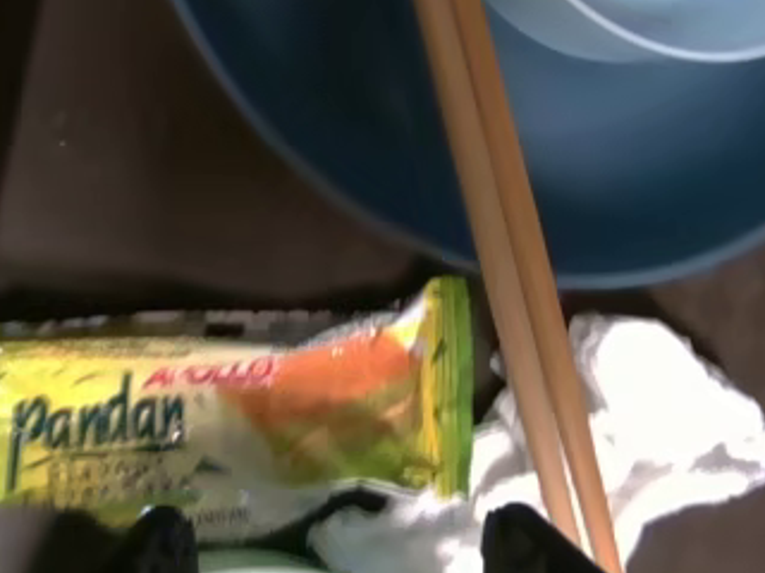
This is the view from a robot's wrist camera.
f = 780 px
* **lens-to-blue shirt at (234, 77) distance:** not in view
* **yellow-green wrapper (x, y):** (197, 421)
